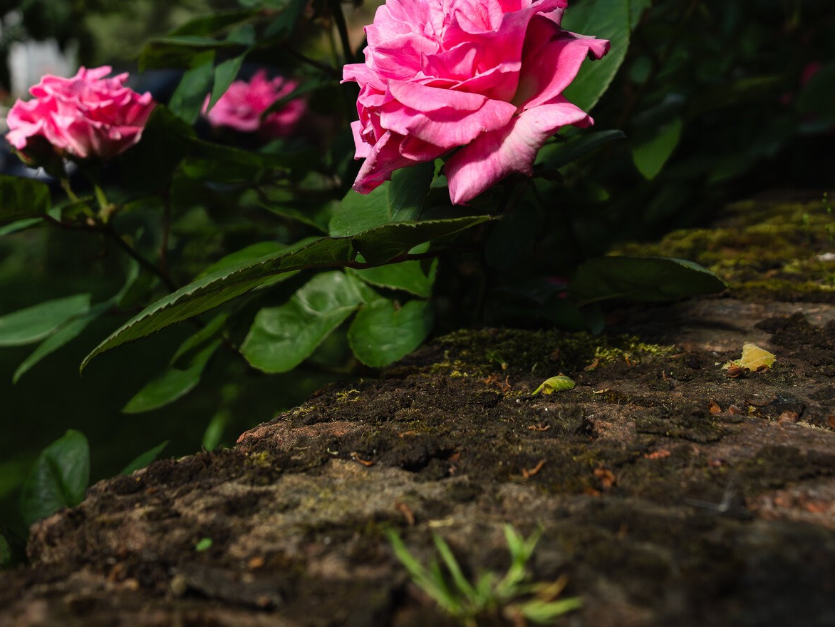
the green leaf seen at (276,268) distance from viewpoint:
31 cm
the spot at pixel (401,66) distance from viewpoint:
32 cm
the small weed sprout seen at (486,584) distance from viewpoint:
22 cm
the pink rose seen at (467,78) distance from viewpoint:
32 cm
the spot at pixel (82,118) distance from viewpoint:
42 cm
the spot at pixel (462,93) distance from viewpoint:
31 cm
